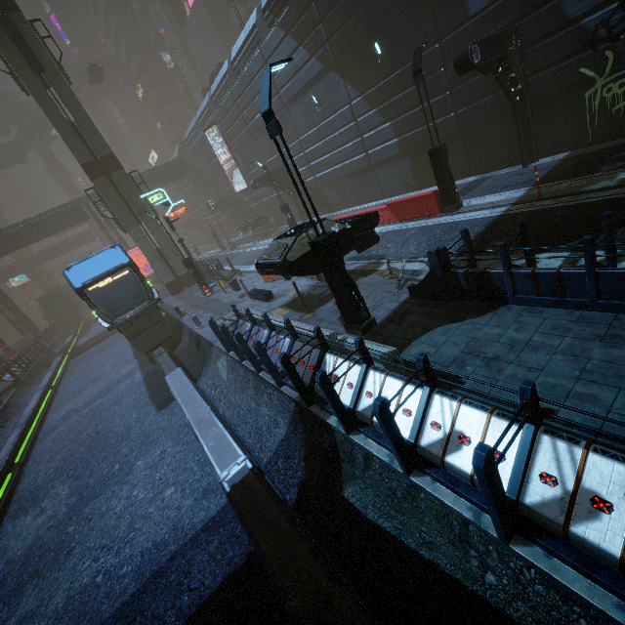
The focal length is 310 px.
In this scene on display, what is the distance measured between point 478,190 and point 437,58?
635 centimetres

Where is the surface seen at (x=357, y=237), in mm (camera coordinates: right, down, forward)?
(1409, -2318, 9695)

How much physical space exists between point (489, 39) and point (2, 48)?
82.7 feet

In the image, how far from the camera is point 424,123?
16.0m

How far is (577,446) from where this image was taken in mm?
2832

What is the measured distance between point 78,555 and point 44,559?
3.97 ft

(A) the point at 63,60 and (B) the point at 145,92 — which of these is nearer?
(B) the point at 145,92

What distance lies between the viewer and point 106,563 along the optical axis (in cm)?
641

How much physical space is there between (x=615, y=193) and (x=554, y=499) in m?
8.90

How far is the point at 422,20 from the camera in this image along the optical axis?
1367 cm

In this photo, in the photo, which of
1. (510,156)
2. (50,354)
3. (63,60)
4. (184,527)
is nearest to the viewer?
(184,527)

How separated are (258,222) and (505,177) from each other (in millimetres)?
24089

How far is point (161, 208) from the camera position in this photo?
2650 inches

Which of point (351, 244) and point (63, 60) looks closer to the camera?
point (351, 244)

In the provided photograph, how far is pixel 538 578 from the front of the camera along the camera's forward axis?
287 centimetres

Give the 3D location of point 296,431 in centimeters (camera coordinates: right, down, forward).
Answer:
(-34, 247, 651)

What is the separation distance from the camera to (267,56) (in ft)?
69.2

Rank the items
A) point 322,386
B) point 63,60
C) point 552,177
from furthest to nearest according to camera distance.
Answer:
1. point 63,60
2. point 552,177
3. point 322,386

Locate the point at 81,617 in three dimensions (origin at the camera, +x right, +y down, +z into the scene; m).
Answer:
(-4.16, 5.50, 5.63)

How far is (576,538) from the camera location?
2.66 meters

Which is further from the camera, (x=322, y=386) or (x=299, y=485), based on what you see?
(x=299, y=485)

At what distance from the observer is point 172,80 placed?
58.2 metres

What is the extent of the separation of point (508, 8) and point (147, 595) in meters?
19.8
